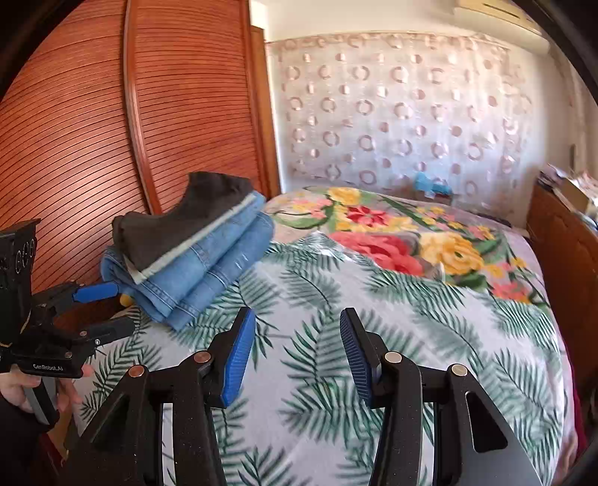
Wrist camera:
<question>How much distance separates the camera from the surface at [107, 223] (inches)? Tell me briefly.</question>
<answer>Looks like 25.0 in.</answer>
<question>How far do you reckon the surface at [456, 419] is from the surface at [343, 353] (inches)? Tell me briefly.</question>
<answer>Somewhere around 8.5 in.</answer>
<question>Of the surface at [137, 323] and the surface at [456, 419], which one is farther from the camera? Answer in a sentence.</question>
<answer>The surface at [137, 323] is the more distant one.</answer>
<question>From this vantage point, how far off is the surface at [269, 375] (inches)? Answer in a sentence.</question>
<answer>The camera is 9.3 in from the surface at [269, 375].</answer>
